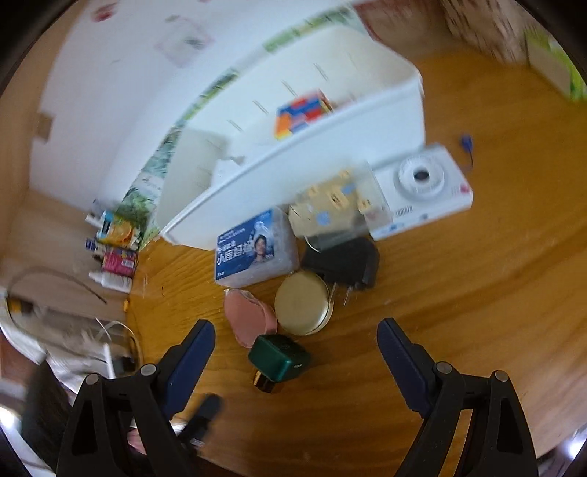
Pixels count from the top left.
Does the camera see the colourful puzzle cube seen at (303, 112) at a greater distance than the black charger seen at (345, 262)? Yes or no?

yes

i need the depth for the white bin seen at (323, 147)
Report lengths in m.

roughly 0.150 m

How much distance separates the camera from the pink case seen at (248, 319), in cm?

roughly 21.0 cm

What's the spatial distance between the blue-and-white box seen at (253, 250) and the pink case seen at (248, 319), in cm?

roughly 6.7 cm

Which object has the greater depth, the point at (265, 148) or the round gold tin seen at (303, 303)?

the point at (265, 148)

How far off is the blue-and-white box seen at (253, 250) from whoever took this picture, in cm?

roughly 20.4 cm

